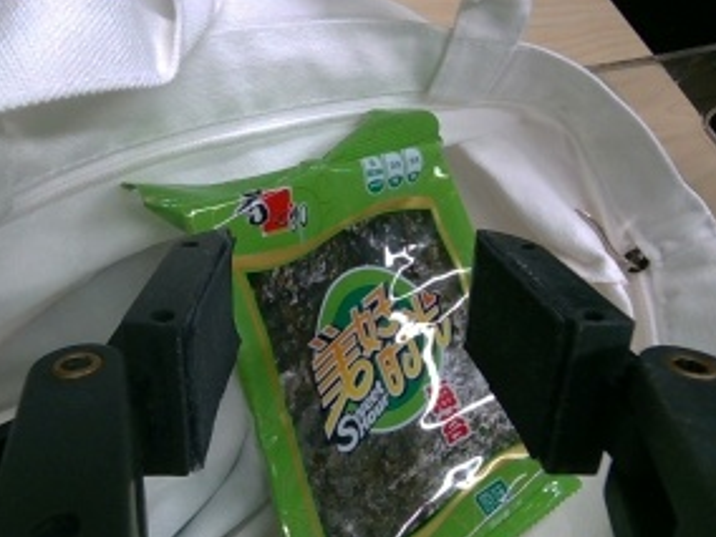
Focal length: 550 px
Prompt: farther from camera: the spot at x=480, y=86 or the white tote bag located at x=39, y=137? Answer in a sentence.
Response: Of the spot at x=480, y=86 and the white tote bag located at x=39, y=137, the camera is farther from the spot at x=480, y=86.

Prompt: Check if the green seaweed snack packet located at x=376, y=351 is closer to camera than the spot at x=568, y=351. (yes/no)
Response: no

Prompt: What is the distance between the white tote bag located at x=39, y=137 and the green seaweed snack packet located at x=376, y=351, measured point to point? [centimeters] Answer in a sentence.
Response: The distance of the white tote bag located at x=39, y=137 from the green seaweed snack packet located at x=376, y=351 is about 10.9 cm.

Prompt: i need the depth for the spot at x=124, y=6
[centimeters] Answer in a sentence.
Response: Looking through the camera, the spot at x=124, y=6 is about 11.3 cm away.

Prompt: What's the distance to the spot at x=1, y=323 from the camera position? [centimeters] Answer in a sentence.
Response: The spot at x=1, y=323 has a depth from the camera of 13.0 cm.

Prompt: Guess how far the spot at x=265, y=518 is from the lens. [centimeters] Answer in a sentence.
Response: The camera sees the spot at x=265, y=518 at a depth of 15.7 cm.

